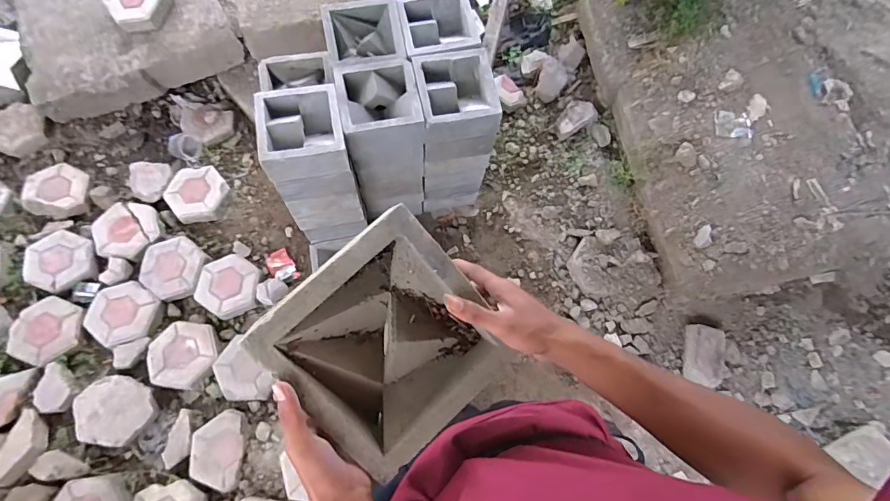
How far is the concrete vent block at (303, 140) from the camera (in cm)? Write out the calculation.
Edge pixels: (296, 88), (306, 178)
Actual span ≈ 22.7 cm
Apparent span = sqrt((306 - 296)^2 + (178 - 88)^2) = 91 px
Focal length ≈ 430 px
Depth = focal length * actual span / apparent span = 430 * 22.7 / 91 = 107.3 cm
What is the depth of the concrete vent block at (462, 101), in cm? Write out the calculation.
Edge pixels: (449, 52), (465, 139)
Actual span ≈ 23.7 cm
Apparent span = sqrt((465 - 449)^2 + (139 - 52)^2) = 88 px
Depth = focal length * actual span / apparent span = 430 * 23.7 / 88 = 115.8 cm
